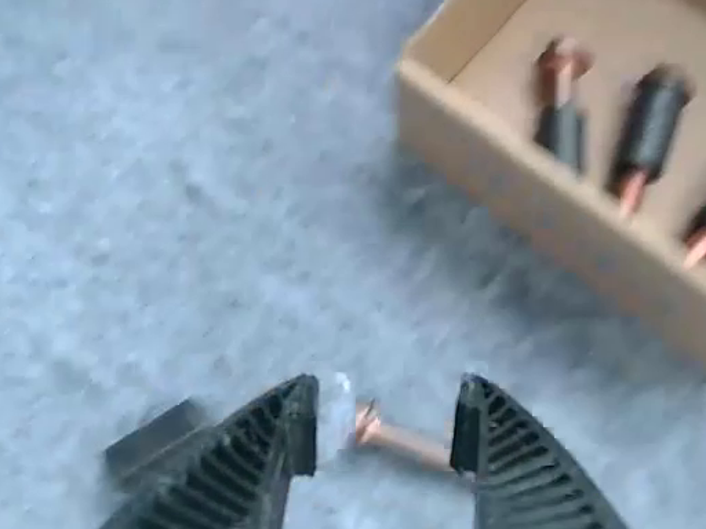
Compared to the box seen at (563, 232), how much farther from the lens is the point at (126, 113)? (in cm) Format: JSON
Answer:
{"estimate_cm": 5.2}
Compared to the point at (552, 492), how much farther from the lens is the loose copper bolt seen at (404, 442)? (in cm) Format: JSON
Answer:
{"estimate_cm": 11.7}
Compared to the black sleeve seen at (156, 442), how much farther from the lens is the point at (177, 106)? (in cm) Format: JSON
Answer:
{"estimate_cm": 5.2}
